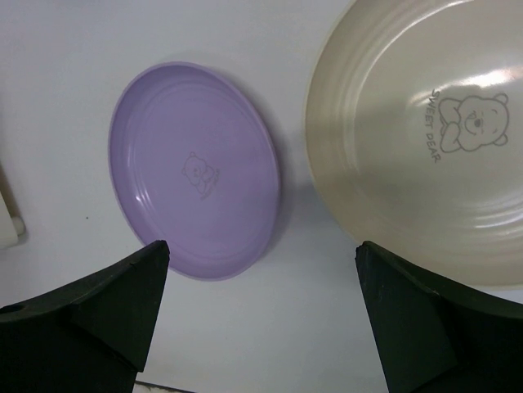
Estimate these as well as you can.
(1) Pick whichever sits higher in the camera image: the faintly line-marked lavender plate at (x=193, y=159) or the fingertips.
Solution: the faintly line-marked lavender plate at (x=193, y=159)
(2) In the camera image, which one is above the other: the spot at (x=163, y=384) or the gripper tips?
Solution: the gripper tips
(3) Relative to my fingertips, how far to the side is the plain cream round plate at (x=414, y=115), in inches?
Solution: 3.9in right
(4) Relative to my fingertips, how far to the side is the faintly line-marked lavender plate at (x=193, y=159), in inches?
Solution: 2.6in left
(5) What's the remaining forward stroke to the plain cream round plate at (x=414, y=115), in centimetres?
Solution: 9.4cm
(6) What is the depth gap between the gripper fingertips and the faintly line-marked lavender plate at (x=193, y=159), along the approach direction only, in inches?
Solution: 5.8in
